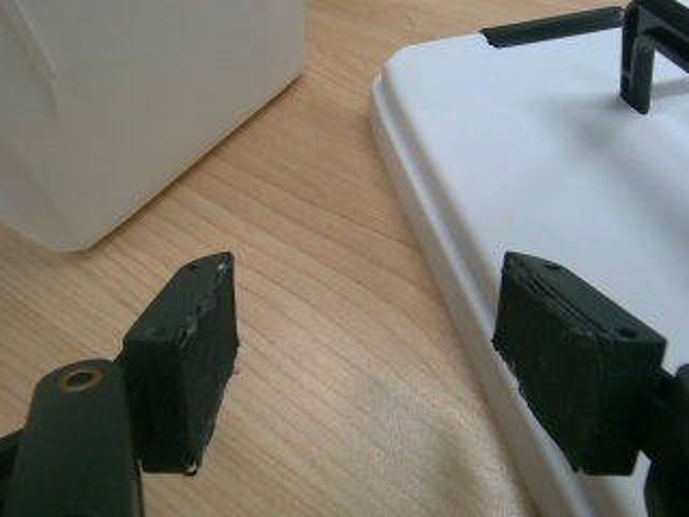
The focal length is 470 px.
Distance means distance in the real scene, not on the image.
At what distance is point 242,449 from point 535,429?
8.0 cm

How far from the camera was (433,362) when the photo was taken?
5.86 inches

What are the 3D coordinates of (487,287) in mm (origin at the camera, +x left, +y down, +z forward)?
(-42, 9, 140)

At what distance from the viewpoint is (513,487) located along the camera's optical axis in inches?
4.98

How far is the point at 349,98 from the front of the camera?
236 millimetres

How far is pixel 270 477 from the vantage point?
0.130 m

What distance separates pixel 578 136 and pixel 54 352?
198mm

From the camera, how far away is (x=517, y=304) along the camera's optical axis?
0.295ft

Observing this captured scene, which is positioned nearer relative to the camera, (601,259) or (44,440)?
(44,440)

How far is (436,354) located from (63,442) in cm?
11.6

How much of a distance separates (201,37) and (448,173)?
105 millimetres

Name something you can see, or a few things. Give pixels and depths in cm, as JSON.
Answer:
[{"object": "white lid", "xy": [627, 194], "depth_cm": 15.1}]

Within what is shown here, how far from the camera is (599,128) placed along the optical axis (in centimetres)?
17.1

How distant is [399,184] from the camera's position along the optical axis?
0.187 meters

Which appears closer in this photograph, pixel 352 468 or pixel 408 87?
pixel 352 468

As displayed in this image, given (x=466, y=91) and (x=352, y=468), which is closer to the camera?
(x=352, y=468)

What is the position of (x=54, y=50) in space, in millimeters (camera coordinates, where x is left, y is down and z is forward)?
(83, -60, 130)

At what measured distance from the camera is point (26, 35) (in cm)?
12.2
